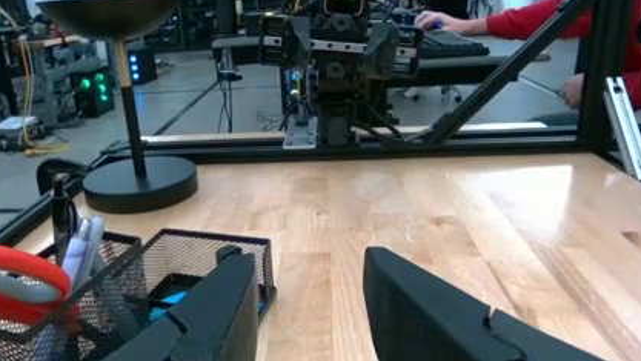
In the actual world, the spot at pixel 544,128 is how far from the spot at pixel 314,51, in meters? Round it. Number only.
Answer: 0.44
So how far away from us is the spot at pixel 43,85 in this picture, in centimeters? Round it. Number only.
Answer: 456
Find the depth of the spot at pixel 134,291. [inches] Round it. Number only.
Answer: 13
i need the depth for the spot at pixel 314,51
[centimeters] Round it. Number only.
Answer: 58
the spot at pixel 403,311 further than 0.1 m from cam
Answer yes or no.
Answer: no
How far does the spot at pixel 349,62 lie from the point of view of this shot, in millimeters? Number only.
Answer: 584
